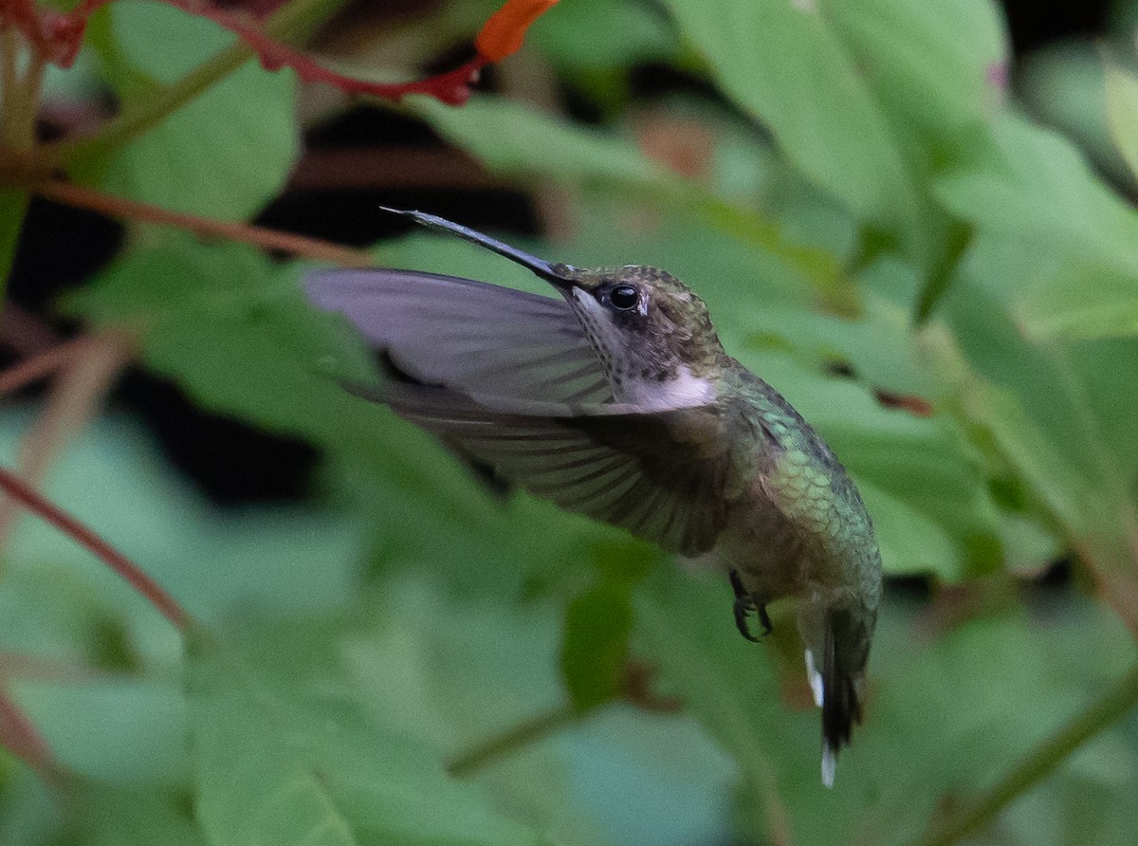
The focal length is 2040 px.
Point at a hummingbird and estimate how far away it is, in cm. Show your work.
Position in the image: (633, 436)
Edges: (319, 272), (878, 605)
Span in pixels = √((878 − 319)² + (605 − 272)²) = 651 px
True span ≈ 6.9 cm
Distance from the camera = focal length × true span ÷ span in pixels = 2040 × 6.9 ÷ 651 = 21.6 cm
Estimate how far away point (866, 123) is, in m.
0.252
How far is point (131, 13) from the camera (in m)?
0.247
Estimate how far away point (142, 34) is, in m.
0.245
